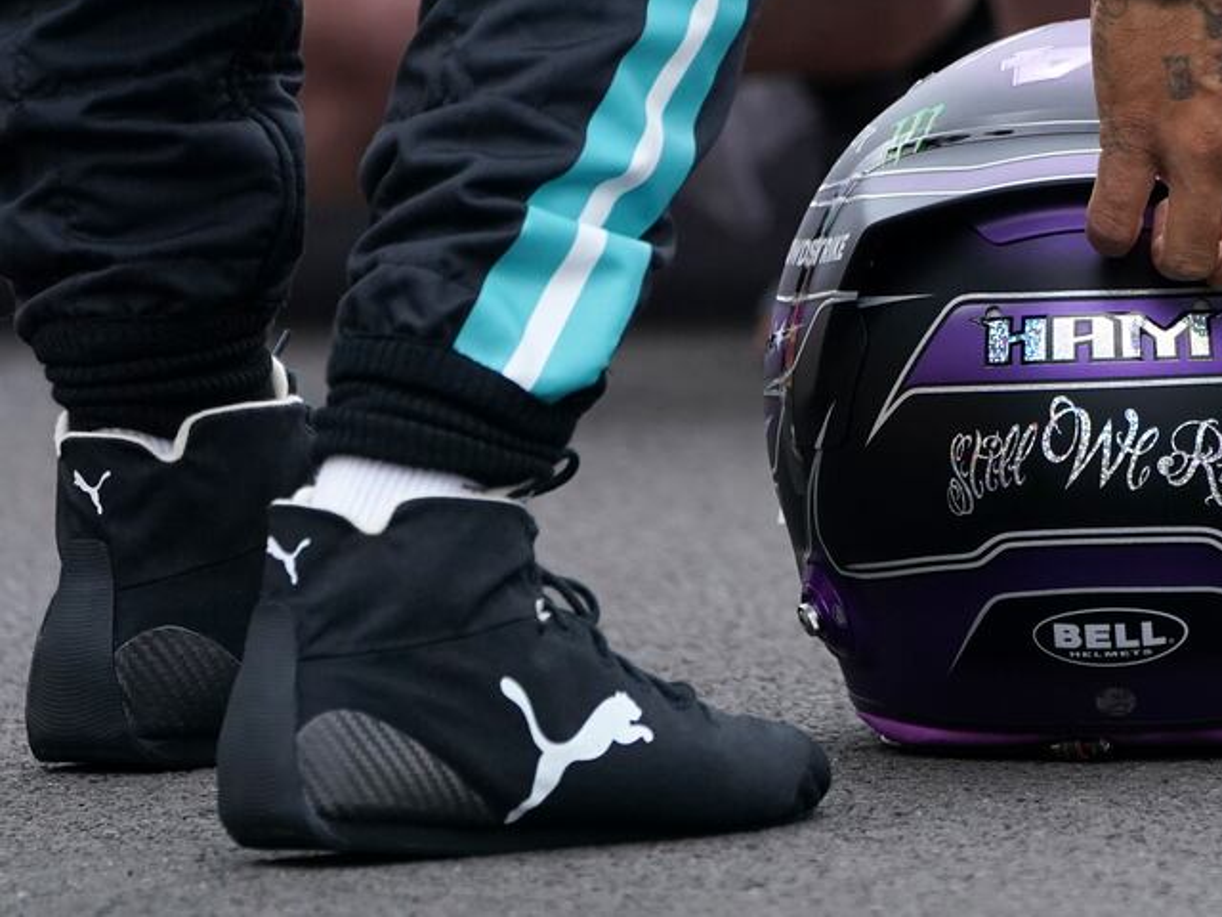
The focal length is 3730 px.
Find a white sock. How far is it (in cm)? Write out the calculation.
Location: (382, 490)
Edge pixels: (302, 495), (503, 493)
Span in pixels = √((503 - 302)² + (495 - 493)²) = 201 px
Real span ≈ 7.5 cm
Distance from the camera = focal length · real span / span in pixels = 3730 · 7.5 / 201 = 139.2 cm
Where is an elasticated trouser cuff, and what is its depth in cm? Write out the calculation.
Location: (442, 415)
Edge pixels: (331, 388), (568, 442)
Span in pixels = √((568 - 331)² + (442 - 388)²) = 243 px
Real span ≈ 9.0 cm
Distance from the camera = focal length · real span / span in pixels = 3730 · 9.0 / 243 = 138.1 cm
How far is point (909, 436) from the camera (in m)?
1.62
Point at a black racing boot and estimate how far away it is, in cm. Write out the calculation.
Location: (470, 705)
Edge pixels: (247, 654), (825, 786)
Span in pixels = √((825 - 247)² + (786 - 654)²) = 593 px
Real span ≈ 22.5 cm
Distance from the camera = focal length · real span / span in pixels = 3730 · 22.5 / 593 = 141.5 cm
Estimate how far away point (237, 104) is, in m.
1.64
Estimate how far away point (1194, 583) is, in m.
1.59
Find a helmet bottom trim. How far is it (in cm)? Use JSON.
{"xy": [1180, 740], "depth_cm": 164.4}
